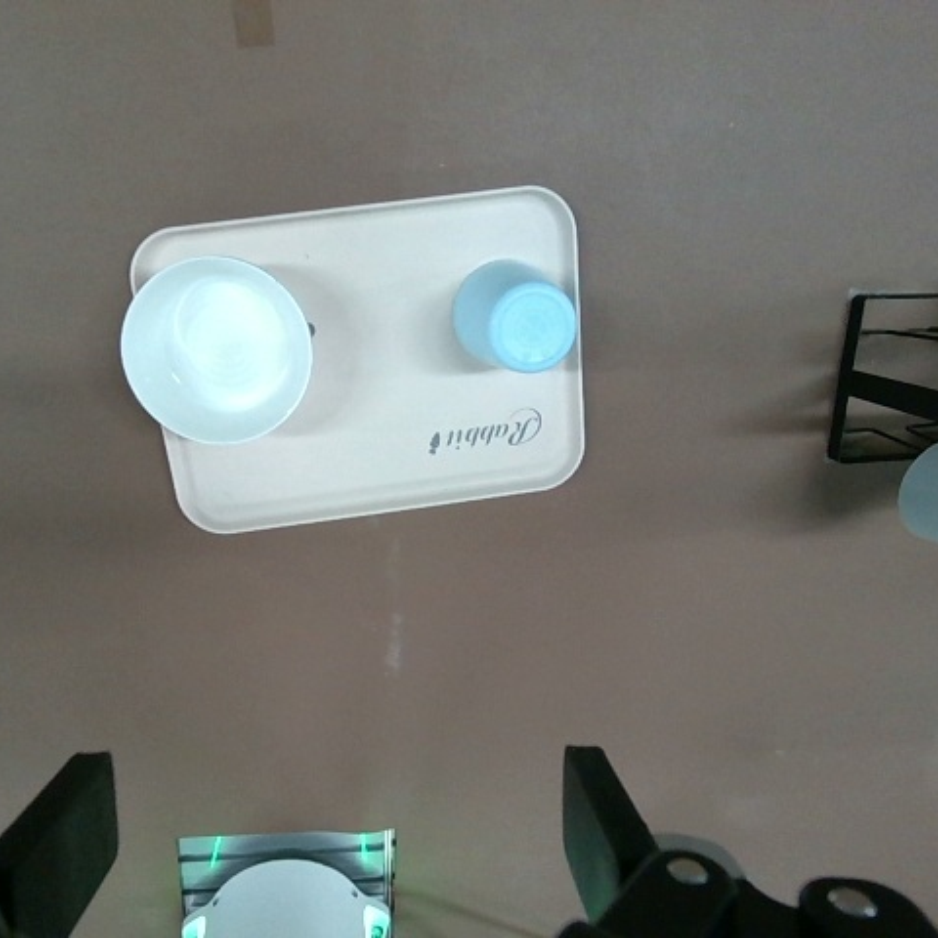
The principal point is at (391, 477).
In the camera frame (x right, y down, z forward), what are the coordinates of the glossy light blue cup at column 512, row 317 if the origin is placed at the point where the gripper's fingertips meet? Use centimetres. (8.4, -16.0, 29.7)
